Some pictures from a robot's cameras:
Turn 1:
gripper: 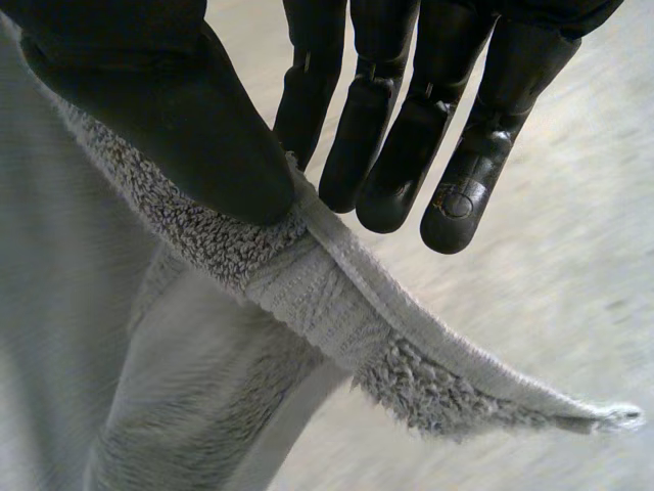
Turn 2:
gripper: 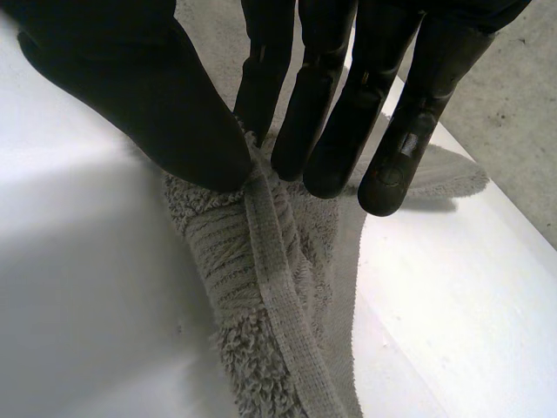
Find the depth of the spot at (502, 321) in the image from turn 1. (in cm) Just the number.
58.7
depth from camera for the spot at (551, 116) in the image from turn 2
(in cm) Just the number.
54.1
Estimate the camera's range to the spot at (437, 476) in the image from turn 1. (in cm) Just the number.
52.8
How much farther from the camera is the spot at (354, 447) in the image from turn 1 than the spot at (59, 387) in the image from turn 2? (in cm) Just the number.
41.9
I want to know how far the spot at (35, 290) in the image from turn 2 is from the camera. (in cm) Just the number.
11.8
